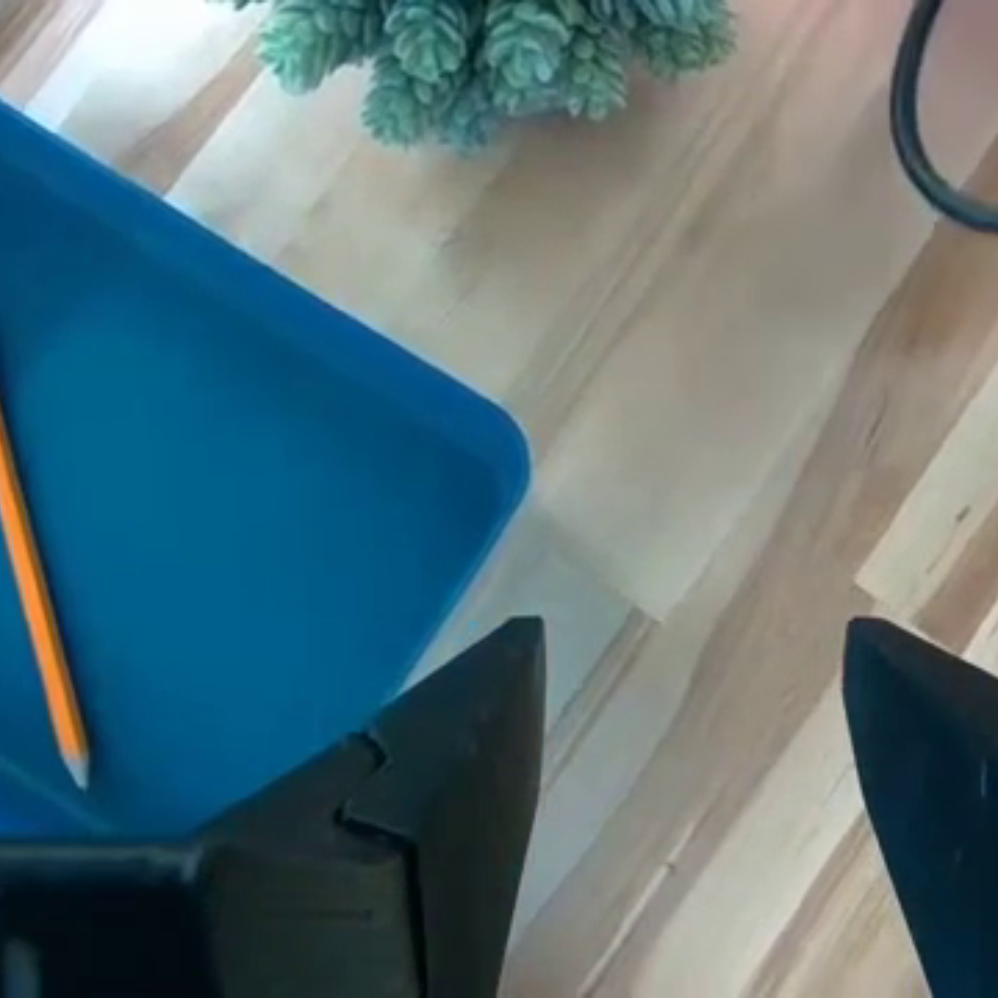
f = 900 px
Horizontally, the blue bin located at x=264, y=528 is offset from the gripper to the left.
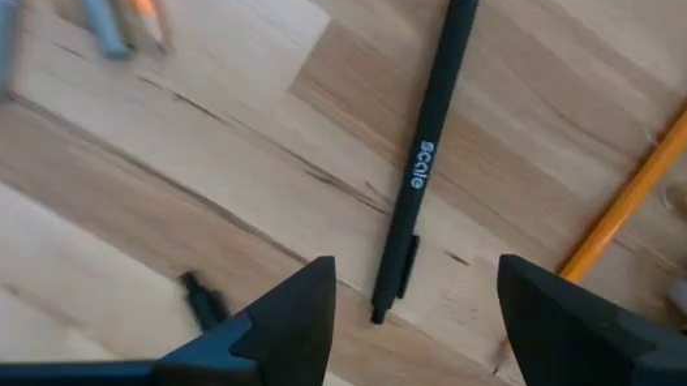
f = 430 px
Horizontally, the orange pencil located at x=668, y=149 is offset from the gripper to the right.
